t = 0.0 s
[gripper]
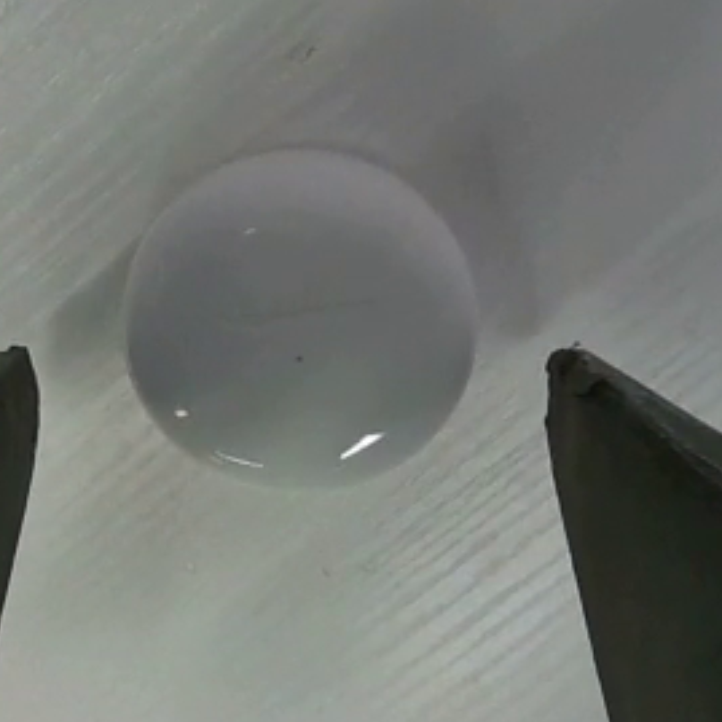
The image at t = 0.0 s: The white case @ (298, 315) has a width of 0.050 metres.
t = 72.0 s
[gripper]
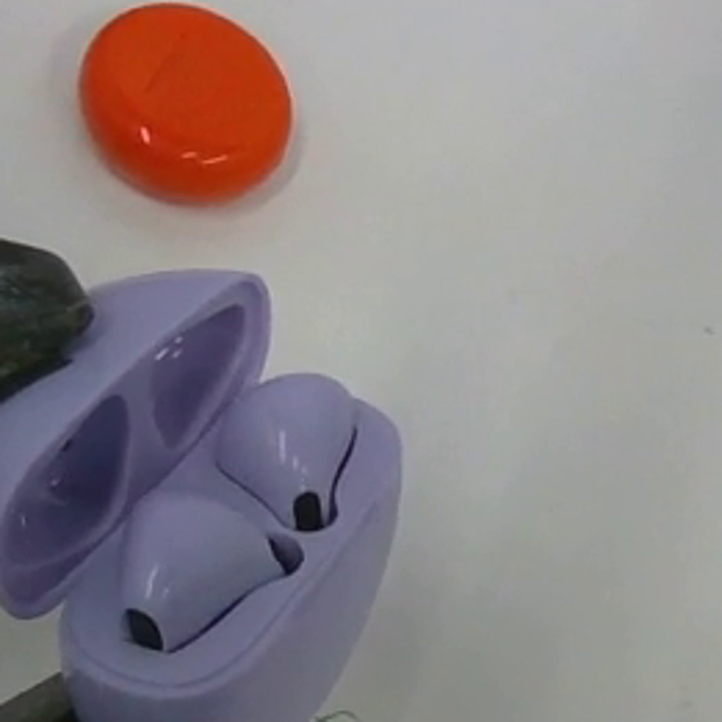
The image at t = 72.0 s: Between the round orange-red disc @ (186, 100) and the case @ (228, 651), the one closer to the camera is the case.
